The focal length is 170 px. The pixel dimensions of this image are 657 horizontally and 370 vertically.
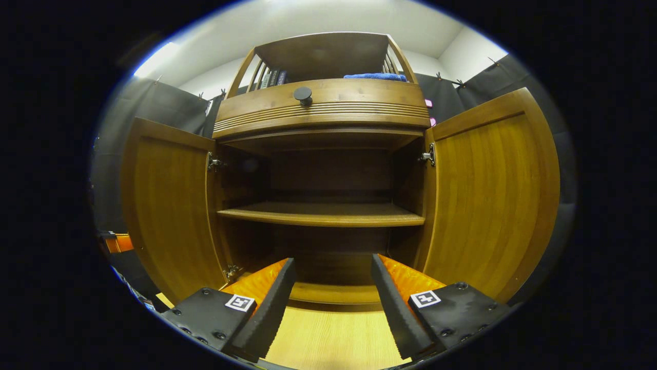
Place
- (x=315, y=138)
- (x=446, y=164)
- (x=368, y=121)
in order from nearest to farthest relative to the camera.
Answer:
(x=446, y=164) < (x=368, y=121) < (x=315, y=138)

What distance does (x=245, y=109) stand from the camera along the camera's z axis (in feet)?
1.084

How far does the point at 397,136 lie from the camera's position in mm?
369

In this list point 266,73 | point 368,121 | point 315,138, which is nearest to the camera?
point 368,121

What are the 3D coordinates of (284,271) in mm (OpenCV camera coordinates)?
(-37, 75, 114)

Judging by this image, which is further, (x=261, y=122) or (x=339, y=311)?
(x=339, y=311)

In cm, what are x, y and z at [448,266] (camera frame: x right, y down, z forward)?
(23.2, 17.3, 22.5)

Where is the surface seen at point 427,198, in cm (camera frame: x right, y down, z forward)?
(23.1, 2.6, 34.0)

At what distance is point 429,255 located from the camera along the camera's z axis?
303 millimetres

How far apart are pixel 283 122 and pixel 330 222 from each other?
0.918ft

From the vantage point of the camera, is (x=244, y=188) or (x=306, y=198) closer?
(x=244, y=188)

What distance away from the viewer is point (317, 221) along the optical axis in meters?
0.365

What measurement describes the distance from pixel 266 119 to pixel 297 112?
77 millimetres

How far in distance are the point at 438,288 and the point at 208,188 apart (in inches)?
18.87

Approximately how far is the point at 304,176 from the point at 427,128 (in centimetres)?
56.3

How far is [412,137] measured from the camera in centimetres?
36.7

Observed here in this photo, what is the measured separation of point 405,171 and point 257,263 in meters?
0.695

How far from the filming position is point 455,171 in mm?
235

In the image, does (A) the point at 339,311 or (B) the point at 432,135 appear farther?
(A) the point at 339,311

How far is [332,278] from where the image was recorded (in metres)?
0.552

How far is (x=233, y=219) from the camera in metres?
0.457

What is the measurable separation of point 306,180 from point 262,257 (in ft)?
1.476

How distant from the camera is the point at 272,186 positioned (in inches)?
29.79
